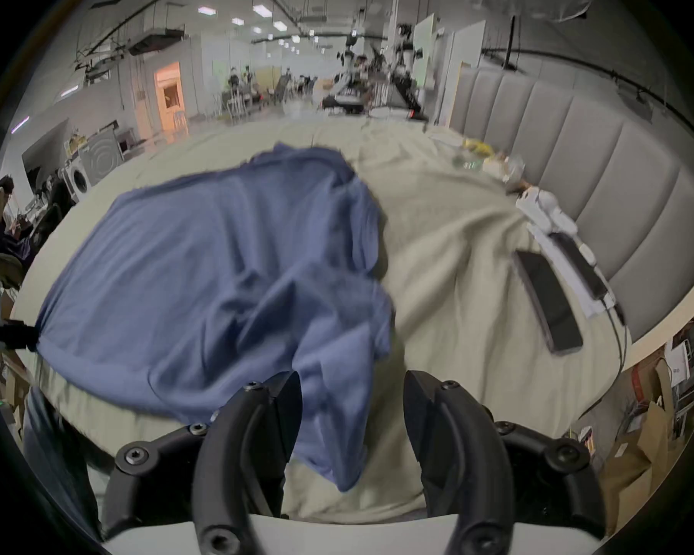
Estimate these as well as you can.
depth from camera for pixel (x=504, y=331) Roughly 18 cm
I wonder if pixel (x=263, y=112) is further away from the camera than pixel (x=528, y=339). Yes
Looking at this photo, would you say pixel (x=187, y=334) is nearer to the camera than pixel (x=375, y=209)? Yes
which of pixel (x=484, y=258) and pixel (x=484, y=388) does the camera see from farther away Pixel (x=484, y=258)
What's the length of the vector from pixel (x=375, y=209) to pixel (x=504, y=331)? Roughly 22 cm
